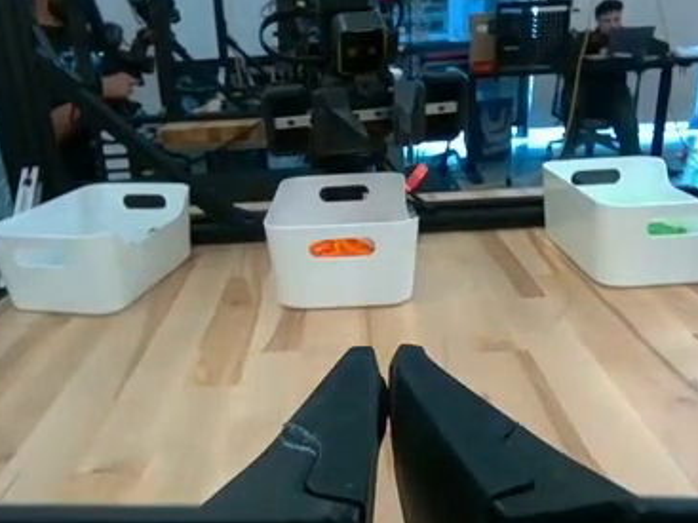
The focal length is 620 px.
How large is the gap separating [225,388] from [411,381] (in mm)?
376

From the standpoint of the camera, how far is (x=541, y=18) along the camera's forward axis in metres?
3.39

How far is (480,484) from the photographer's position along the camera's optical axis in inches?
2.46

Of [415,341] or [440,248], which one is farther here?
[440,248]

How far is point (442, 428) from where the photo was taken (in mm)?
74

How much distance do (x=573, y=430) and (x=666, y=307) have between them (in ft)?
0.70

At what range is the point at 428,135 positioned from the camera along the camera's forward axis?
588mm

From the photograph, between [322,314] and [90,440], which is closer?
[90,440]

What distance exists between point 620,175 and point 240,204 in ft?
1.58

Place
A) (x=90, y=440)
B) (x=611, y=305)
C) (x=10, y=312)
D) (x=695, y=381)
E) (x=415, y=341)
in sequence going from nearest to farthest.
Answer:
(x=90, y=440), (x=695, y=381), (x=415, y=341), (x=611, y=305), (x=10, y=312)

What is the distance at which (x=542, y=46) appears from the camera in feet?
11.27

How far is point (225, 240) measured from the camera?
30.13 inches

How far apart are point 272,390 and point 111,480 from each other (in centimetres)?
12.5

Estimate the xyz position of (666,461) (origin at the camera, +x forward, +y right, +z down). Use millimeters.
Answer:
(351, 180, 114)

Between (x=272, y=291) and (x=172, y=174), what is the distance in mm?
250

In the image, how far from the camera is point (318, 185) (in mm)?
717

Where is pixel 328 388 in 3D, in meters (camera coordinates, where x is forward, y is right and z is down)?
(0.087, -0.003, 0.018)

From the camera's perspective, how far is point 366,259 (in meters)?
0.55

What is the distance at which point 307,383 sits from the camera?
44.9 centimetres

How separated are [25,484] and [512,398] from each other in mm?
311

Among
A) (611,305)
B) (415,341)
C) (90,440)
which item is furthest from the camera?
(611,305)

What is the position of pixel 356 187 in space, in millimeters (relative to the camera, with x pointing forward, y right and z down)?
(725, 8, -86)

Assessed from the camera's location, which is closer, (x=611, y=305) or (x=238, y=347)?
(x=238, y=347)
